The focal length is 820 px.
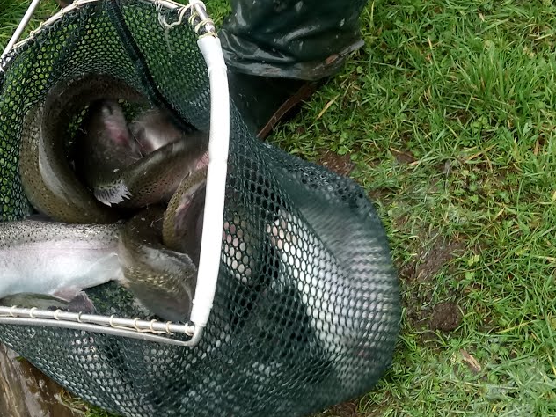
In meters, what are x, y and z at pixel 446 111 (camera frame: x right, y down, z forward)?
(0.55, -0.32, 2.70)

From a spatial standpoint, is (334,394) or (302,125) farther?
(302,125)

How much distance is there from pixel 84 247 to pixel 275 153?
23.8 inches

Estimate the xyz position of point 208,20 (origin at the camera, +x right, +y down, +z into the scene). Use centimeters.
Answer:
(-16, -43, 183)

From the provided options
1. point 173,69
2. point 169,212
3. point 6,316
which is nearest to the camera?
point 6,316

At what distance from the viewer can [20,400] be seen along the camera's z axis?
2.42 meters

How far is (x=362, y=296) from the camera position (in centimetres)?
215

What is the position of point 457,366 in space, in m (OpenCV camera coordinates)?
(0.50, 0.44, 2.36)

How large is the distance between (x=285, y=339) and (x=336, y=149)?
0.94 m

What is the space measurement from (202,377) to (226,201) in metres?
0.43

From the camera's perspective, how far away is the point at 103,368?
2.06 metres

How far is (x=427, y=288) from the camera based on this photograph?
2470mm

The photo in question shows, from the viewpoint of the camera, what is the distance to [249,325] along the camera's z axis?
1.92 metres

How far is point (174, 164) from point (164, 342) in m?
0.71

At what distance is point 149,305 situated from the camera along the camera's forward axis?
2037 millimetres

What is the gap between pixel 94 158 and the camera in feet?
8.62

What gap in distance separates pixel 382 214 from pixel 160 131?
0.76 m

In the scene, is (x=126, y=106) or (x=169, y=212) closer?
(x=169, y=212)

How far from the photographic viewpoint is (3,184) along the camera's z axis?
8.06 feet

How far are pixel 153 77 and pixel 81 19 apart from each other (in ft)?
1.19

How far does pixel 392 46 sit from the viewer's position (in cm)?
279

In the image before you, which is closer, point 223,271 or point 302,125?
point 223,271

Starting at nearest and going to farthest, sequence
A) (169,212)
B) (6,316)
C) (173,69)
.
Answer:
1. (6,316)
2. (169,212)
3. (173,69)
